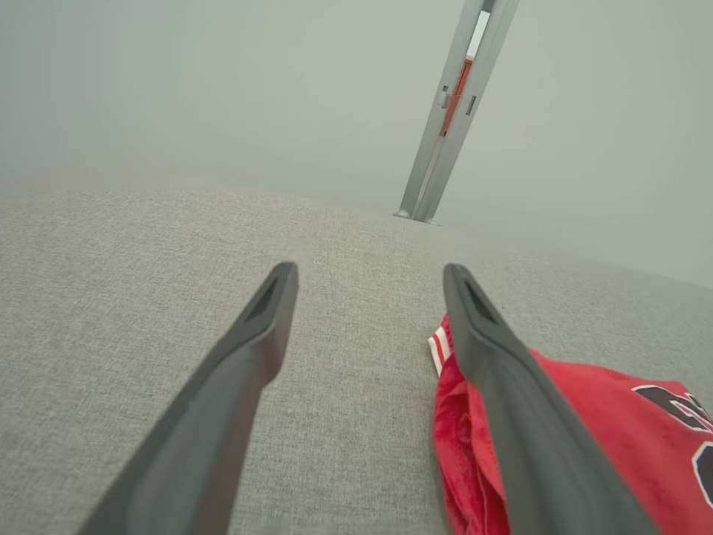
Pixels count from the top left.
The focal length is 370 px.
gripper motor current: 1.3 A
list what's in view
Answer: A red garment with dark patches, a grey textured surface, a metal upright with an orange-red strip, a plain pale wall and two gripper fingers.
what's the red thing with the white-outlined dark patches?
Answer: A piece of clothing, maybe a jersey.
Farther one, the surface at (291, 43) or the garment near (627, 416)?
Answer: surface at (291, 43)
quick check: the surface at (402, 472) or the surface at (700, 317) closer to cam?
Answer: surface at (402, 472)
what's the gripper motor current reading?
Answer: 1.3 A
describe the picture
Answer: A wrist camera view past two grey gripper fingers shows a red piece of fabric lying on a grey woven-looking surface, with a metal post and a pale wall behind.
